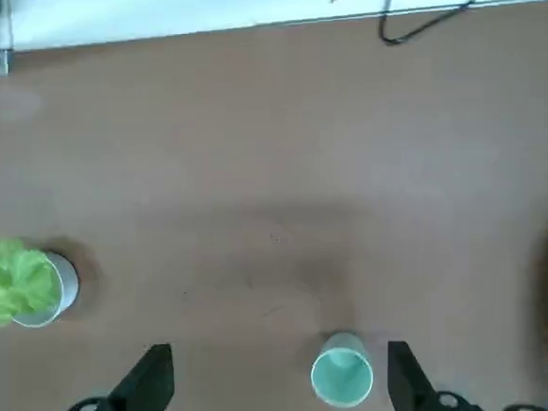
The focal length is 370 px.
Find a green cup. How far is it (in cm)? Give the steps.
Pixel: (341, 371)
Opposite edges: (342, 333), (342, 407)
Apparent size = 407 - 333 = 74 px
Real size: about 10.0 cm
Distance from the camera = focal length * real size / apparent size = 370 * 10.0 / 74 = 50.0 cm
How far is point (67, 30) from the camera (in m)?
0.57
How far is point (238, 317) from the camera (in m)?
0.56
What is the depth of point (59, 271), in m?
0.56
